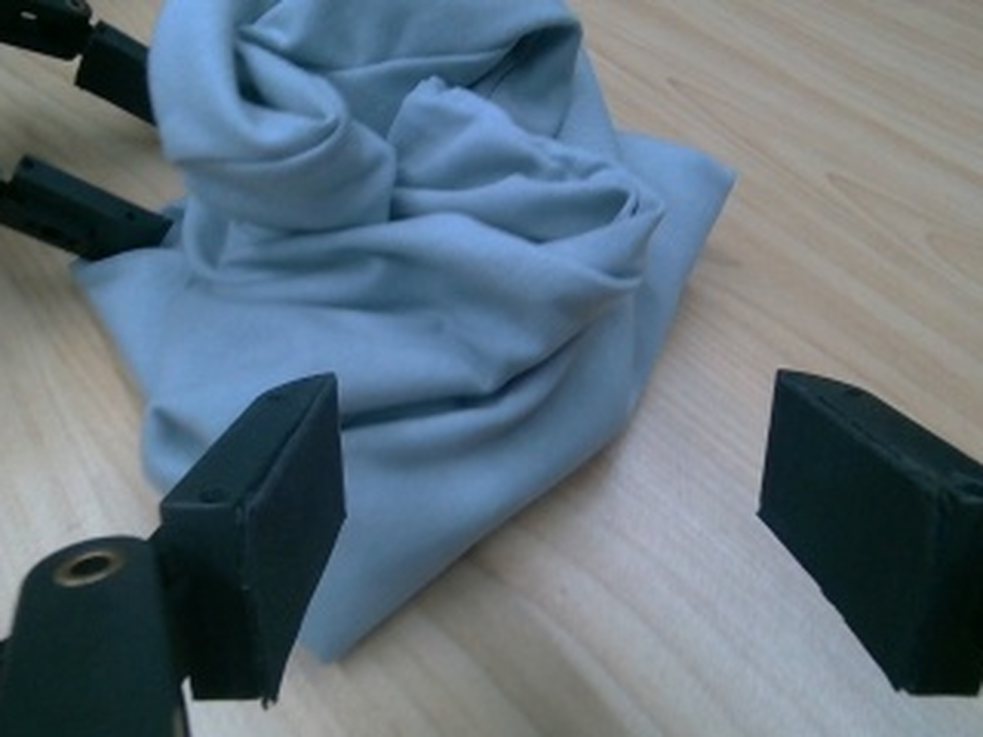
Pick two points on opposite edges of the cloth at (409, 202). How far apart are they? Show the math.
Actual size ≈ 12.8 cm
Edges: (145, 447), (580, 45)
Size in the image = √((580 − 145)² + (447 − 45)²) = 592 px
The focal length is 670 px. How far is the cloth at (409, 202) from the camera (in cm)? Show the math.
Depth = focal length × actual size ÷ size in the image = 670 × 12.8 ÷ 592 = 14.5 cm
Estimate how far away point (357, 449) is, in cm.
13.4
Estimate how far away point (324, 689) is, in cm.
14.0
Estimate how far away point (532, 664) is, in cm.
14.2
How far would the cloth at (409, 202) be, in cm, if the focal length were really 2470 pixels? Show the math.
Depth = focal length × actual size ÷ size in the image = 2470 × 12.8 ÷ 592 = 53.4 cm
